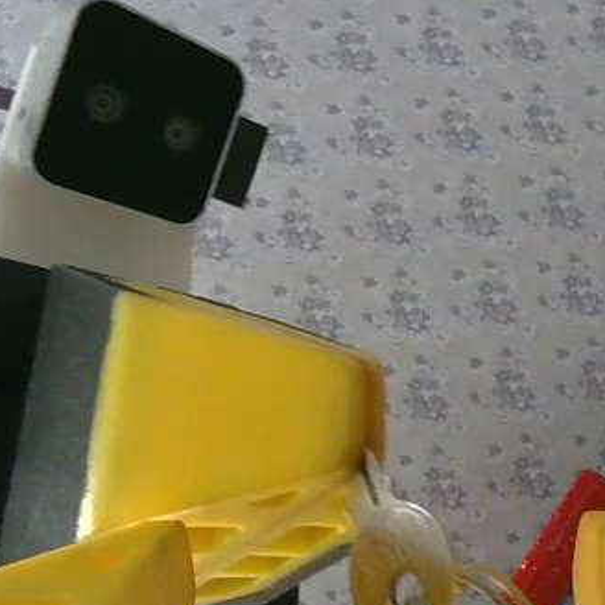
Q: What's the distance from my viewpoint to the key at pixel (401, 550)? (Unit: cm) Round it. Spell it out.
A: Nine centimetres
